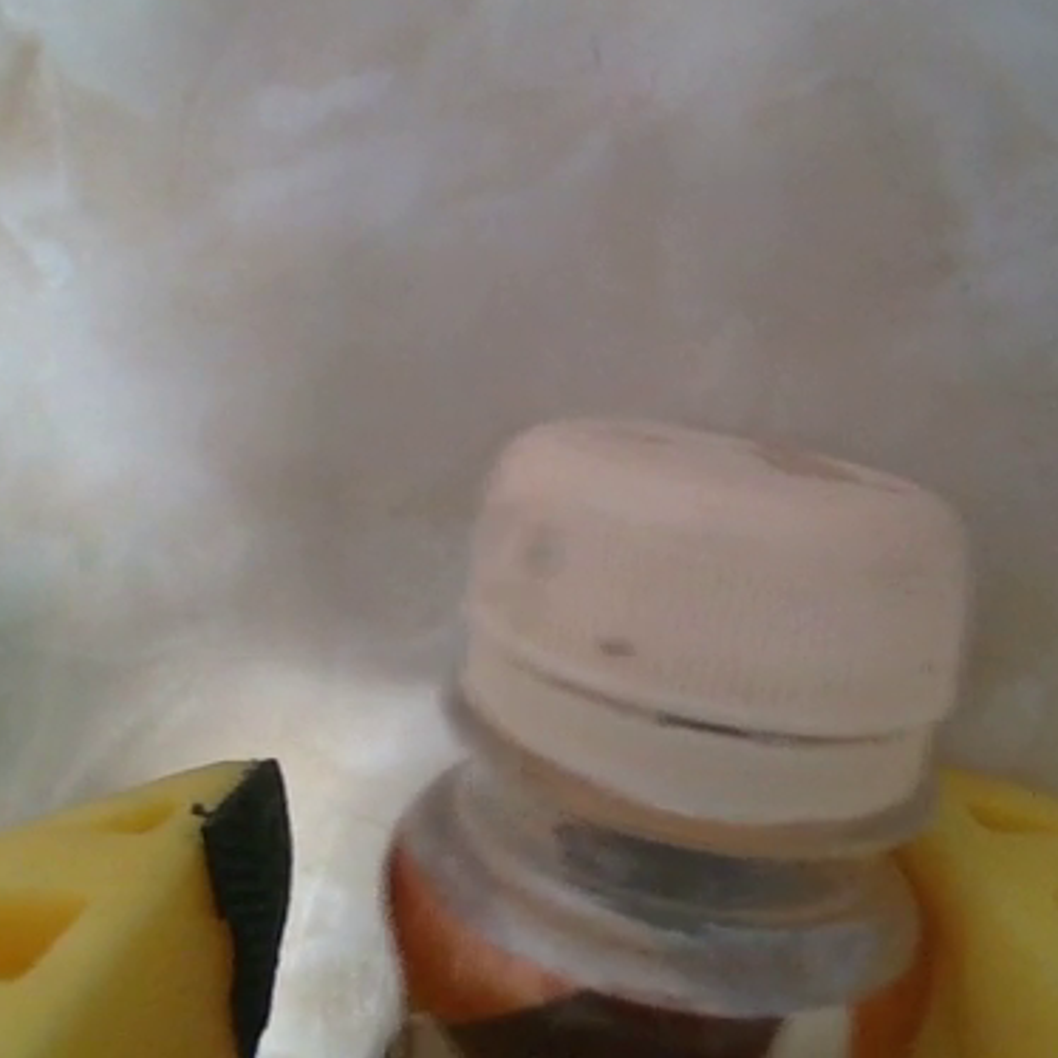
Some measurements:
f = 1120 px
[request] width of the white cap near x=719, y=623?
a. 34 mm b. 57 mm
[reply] a
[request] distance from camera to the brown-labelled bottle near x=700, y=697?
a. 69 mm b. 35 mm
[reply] a
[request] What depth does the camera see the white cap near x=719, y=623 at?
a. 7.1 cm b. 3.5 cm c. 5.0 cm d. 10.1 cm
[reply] a
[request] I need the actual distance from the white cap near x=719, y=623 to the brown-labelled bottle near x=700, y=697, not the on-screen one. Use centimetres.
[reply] 0.5 cm
